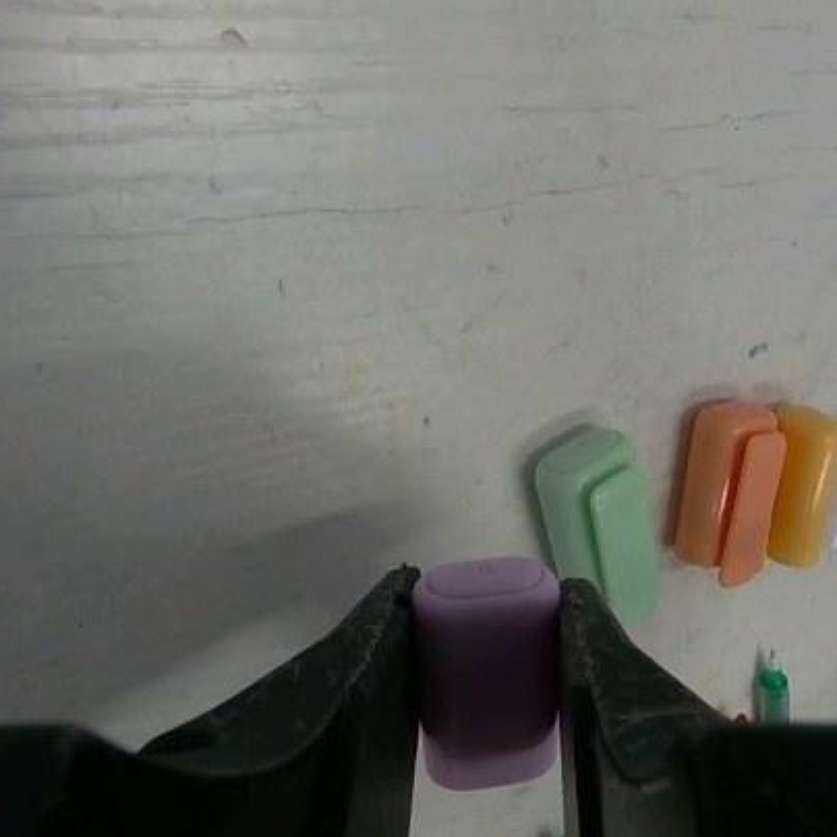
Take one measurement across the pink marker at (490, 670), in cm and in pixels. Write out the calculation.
True size ~ 3.9 cm
Opposite edges: (483, 559), (499, 784)
Size in pixels = sqrt((499 - 483)**2 + (784 - 559)**2) = 226 px
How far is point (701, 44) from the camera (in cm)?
16.5
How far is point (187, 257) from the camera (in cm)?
12.2
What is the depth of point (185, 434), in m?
0.131
